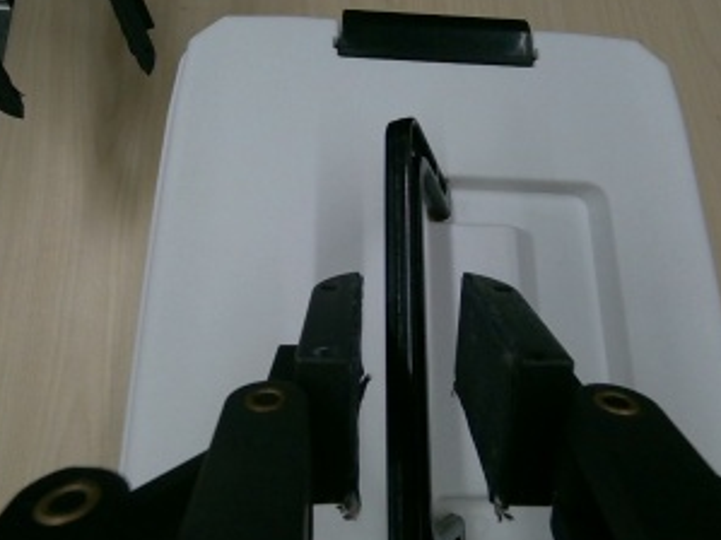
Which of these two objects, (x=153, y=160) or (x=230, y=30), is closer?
(x=230, y=30)

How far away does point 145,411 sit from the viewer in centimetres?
13.8

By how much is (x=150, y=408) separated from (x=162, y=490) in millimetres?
83

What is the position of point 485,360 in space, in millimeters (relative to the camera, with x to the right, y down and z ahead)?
(20, 15, 85)

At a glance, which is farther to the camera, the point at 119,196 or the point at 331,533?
the point at 119,196

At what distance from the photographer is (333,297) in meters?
0.09

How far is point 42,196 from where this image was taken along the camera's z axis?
1.022 ft

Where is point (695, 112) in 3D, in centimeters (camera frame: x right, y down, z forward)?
(23.3, -11.0, 36.5)

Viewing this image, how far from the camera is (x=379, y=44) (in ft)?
0.59

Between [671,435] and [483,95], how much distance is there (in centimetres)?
14.0

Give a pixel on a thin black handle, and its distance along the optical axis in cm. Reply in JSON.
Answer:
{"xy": [403, 350], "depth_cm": 9.8}

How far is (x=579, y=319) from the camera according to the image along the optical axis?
0.16 m

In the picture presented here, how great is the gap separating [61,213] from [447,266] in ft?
0.83

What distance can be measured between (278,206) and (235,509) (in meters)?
0.12

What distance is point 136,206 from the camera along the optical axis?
313mm

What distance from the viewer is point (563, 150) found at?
17.4 cm

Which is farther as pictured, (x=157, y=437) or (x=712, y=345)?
(x=712, y=345)

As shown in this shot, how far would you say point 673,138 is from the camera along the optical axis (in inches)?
7.00
